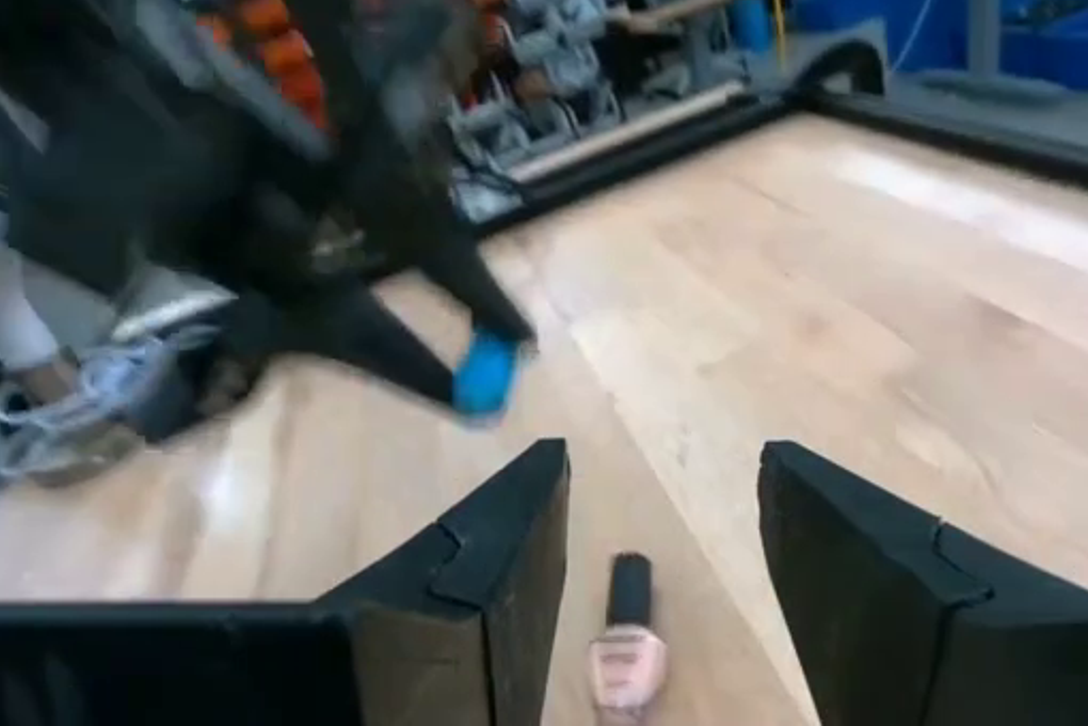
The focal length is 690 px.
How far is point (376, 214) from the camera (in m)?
0.210
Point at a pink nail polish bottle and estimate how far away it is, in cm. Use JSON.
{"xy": [628, 648], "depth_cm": 22.2}
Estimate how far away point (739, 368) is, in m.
0.354
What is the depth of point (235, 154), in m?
0.195
